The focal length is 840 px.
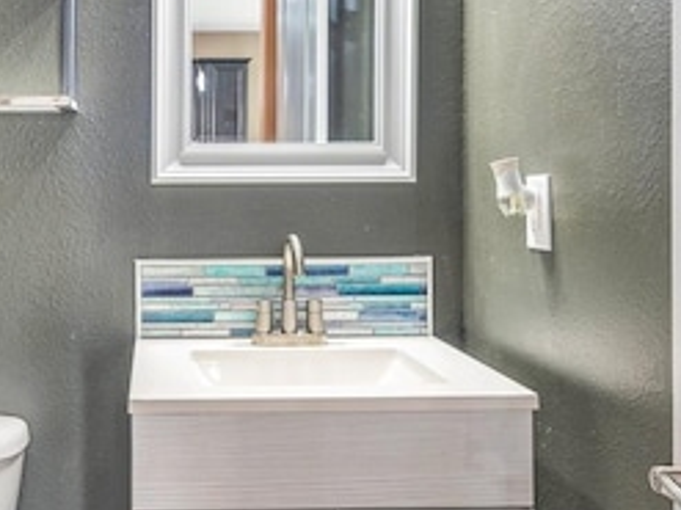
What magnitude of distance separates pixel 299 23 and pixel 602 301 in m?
0.84

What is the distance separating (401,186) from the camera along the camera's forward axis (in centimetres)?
184

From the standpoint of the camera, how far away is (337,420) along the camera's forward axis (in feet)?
4.43

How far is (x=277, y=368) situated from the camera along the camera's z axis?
5.64ft

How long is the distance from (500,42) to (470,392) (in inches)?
26.0

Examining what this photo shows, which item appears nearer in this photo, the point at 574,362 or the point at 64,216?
the point at 574,362

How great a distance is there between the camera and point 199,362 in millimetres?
1639

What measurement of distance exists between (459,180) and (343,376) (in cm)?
48

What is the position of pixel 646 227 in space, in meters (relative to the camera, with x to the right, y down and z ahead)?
(0.37, -0.04, 1.18)

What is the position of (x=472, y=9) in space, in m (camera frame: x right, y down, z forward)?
(0.26, -0.51, 1.79)

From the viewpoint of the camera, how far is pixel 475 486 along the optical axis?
4.62 ft

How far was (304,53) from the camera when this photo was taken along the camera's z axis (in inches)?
69.7

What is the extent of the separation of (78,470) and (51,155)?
0.66m

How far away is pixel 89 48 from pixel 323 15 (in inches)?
19.6

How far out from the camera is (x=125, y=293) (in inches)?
67.8

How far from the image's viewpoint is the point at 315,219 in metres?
1.81

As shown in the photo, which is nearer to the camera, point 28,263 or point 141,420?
point 141,420

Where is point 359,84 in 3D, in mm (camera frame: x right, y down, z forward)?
(34, -364, 1808)

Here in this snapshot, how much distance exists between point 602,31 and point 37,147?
105 cm

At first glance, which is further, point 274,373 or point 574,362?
point 274,373

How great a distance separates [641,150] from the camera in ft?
3.90
